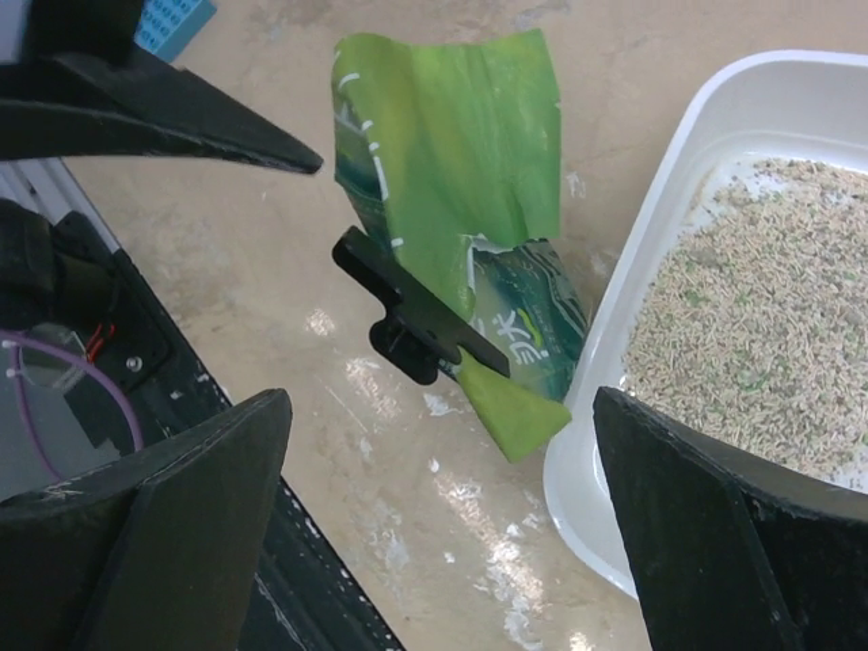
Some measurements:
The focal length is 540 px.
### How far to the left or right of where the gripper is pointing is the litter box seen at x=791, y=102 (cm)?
23.9 centimetres to the right

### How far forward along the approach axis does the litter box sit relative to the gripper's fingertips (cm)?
around 27.3 centimetres

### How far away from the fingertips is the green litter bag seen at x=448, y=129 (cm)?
around 17.0 centimetres

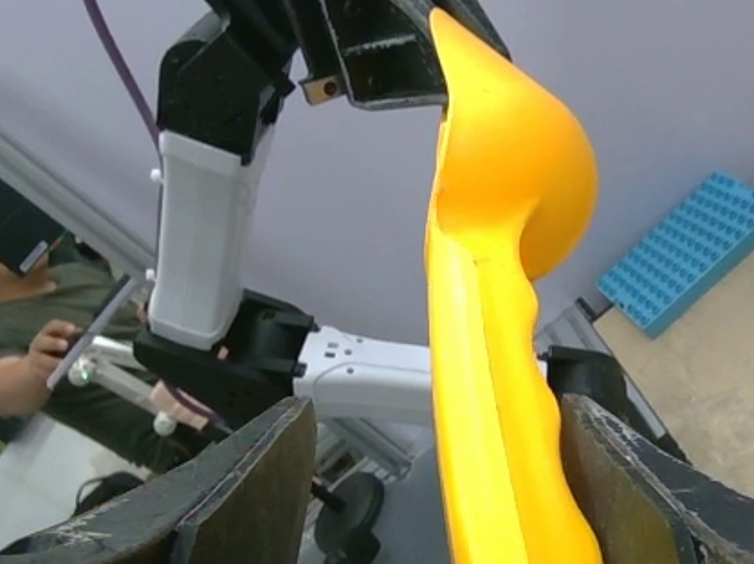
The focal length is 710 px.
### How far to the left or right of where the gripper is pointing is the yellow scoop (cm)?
2.0 centimetres to the right

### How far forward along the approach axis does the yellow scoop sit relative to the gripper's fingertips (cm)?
around 5.3 centimetres

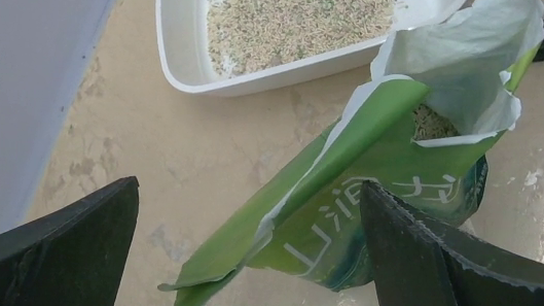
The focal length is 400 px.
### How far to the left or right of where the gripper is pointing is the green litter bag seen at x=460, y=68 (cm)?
11.9 centimetres to the right

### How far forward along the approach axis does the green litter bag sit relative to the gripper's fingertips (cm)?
around 9.8 centimetres

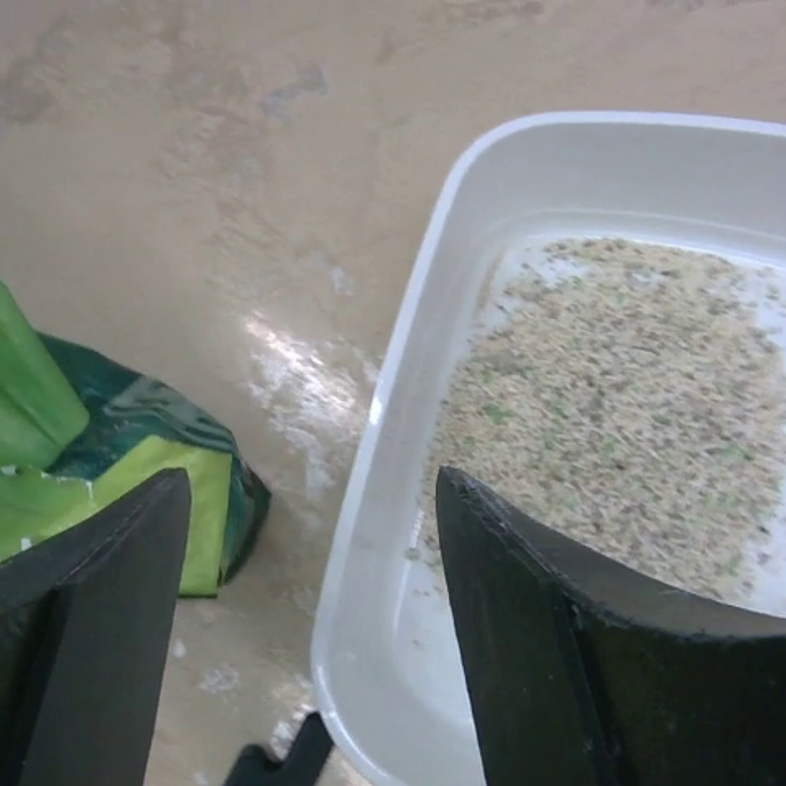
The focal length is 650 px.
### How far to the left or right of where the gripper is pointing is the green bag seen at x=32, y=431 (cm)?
11.7 centimetres to the left

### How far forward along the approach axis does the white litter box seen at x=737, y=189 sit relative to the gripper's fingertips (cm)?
around 23.7 centimetres

